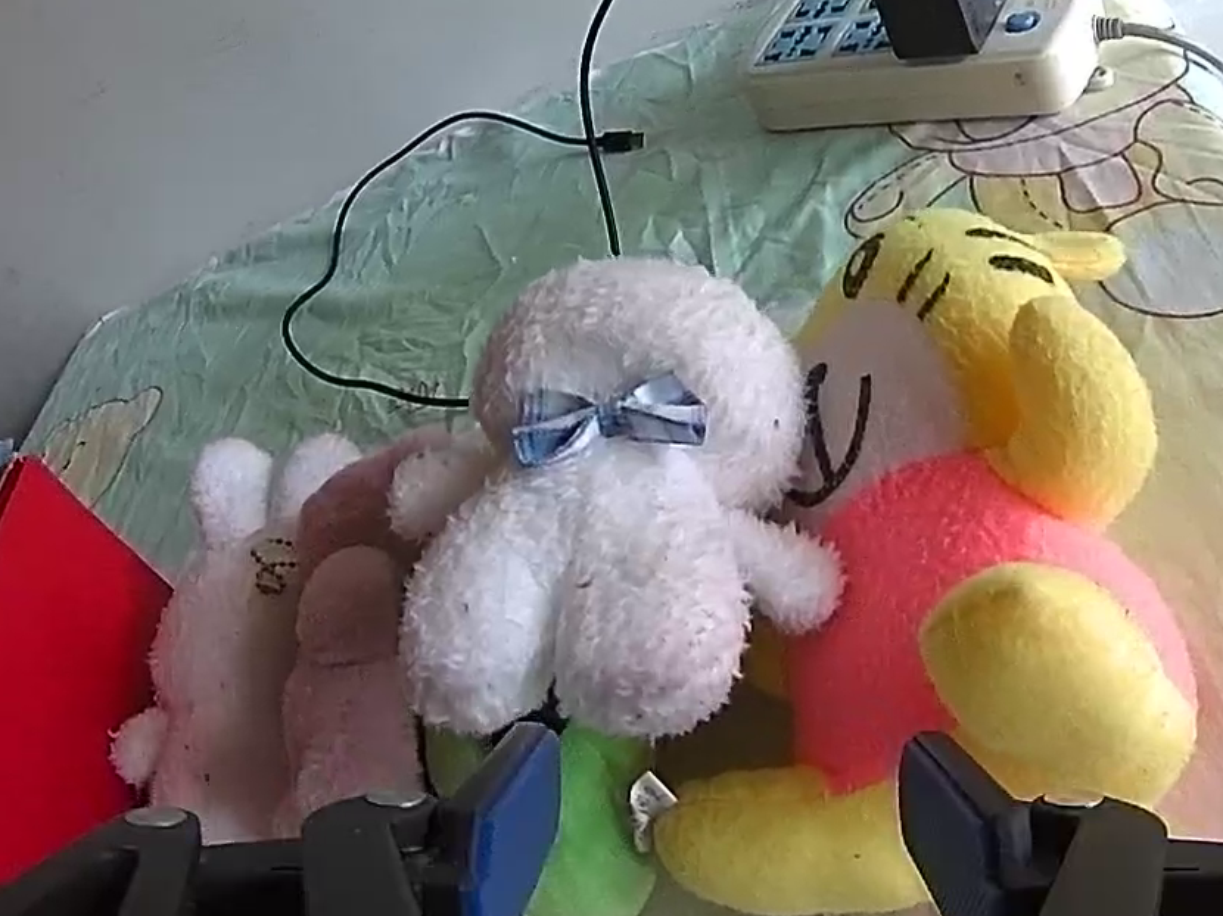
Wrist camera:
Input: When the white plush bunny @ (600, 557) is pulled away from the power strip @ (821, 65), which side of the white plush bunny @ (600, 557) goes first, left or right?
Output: left
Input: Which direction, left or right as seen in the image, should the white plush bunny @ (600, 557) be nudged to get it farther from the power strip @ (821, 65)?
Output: left
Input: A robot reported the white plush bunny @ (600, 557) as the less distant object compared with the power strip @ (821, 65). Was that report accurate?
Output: yes
